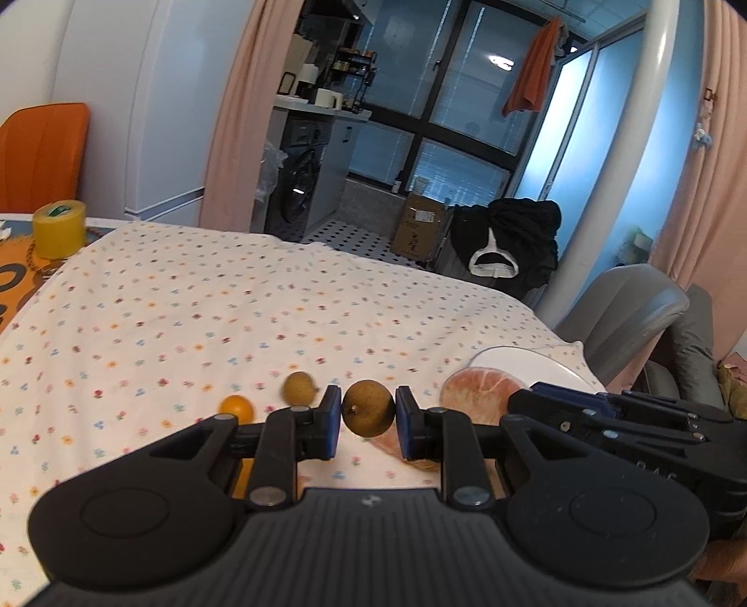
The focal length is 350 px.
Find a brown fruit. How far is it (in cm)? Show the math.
Pixel: (368, 407)
Opposite edges: (368, 379), (368, 438)
Size in pixels = 438 - 379 = 59 px
True size ≈ 2.5 cm
Distance = focal length × true size / size in pixels = 350 × 2.5 / 59 = 14.8 cm
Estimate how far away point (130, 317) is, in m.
0.269
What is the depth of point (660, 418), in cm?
14.4
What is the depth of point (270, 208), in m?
1.574
